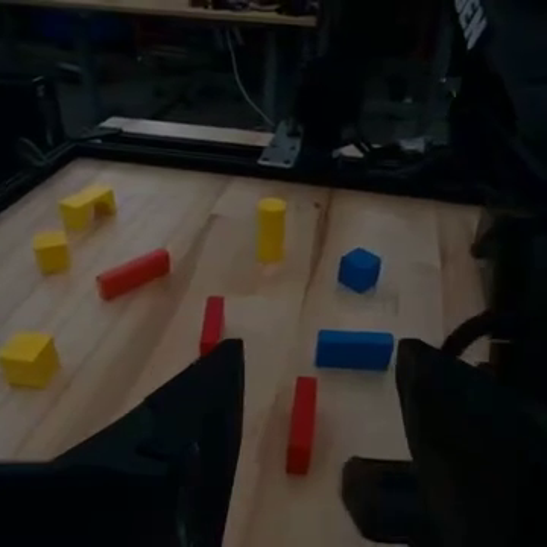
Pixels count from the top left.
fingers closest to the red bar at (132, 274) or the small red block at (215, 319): the small red block
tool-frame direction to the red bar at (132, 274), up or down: down
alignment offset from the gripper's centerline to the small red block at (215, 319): 63 mm to the left / 117 mm down
